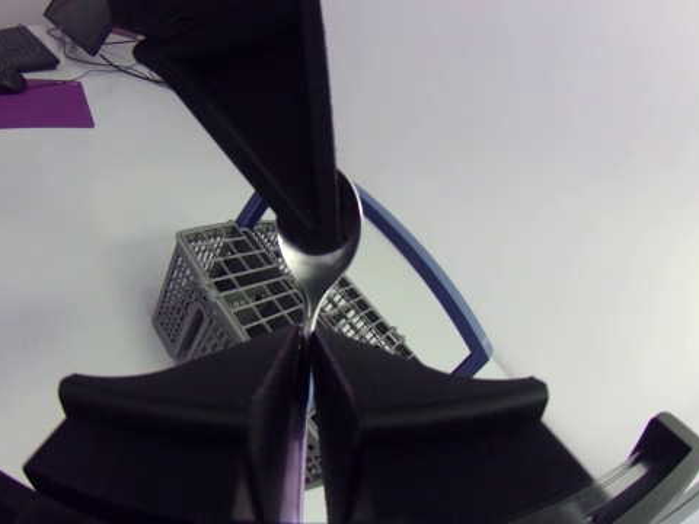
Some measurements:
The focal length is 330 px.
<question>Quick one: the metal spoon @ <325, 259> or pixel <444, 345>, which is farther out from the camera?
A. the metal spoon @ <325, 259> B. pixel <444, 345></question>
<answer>B.</answer>
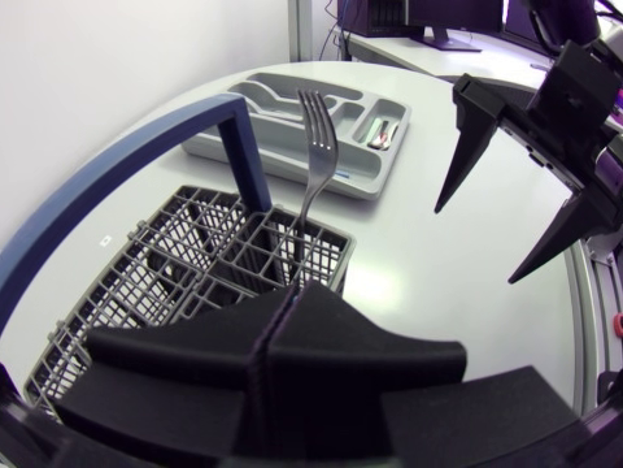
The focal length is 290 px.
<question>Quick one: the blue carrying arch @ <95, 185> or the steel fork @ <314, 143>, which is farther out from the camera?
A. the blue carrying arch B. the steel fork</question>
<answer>B.</answer>
